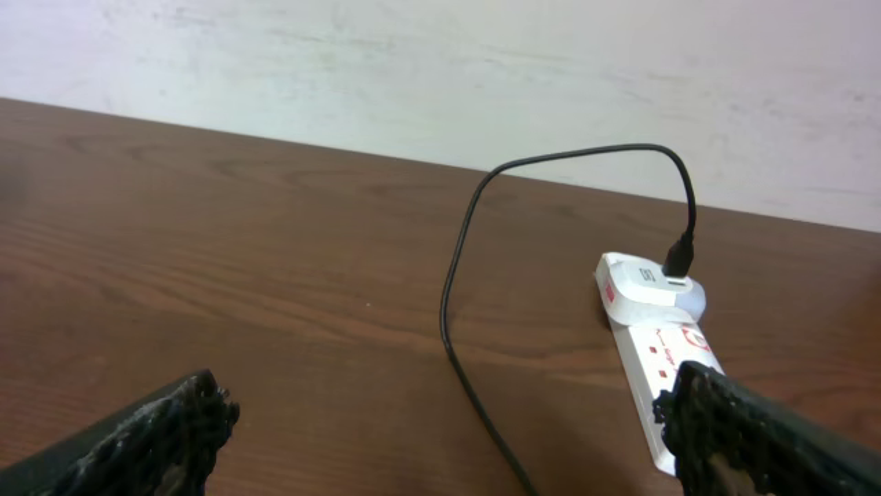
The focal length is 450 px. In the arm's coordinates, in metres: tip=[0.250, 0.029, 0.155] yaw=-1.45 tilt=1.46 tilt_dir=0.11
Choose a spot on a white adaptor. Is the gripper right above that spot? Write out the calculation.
White adaptor: at (653, 302)
Spot straight below the gripper: below the picture
Gap right in the picture ~ 0.174 m
Gap up in the picture ~ 0.203 m
Picture right, in the arm's axes = (cos(yaw), sin(yaw)) = (cos(-1.45), sin(-1.45)) = (0.121, -0.993)
Picture up, in the arm's axes = (-sin(yaw), cos(yaw)) = (0.993, 0.121)
Move = gap right * picture right + gap up * picture up = 0.174 * (0.121, -0.993) + 0.203 * (0.993, 0.121) = (0.223, -0.148) m
Target = tip + move = (0.250, 0.029) + (0.223, -0.148) = (0.473, -0.119) m
Length of the move = sqrt(0.223**2 + (-0.148)**2) = 0.268 m
Lined up (within 0.02 m)? 0.268 >= 0.02, so no
